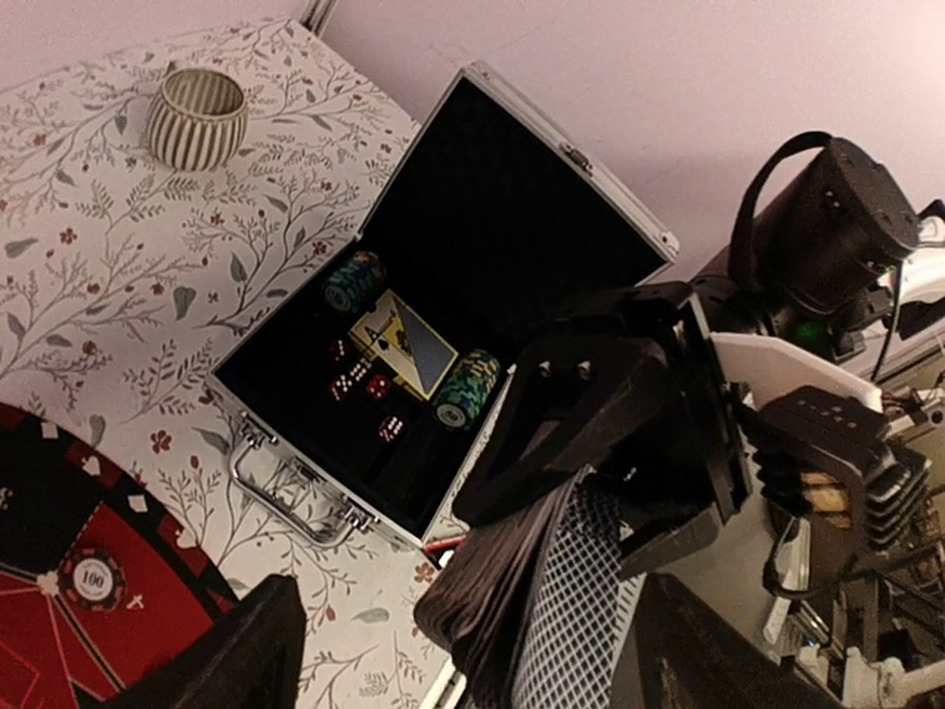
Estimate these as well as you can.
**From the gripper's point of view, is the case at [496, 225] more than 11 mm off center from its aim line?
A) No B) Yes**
B)

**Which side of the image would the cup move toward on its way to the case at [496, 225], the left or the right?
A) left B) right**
B)

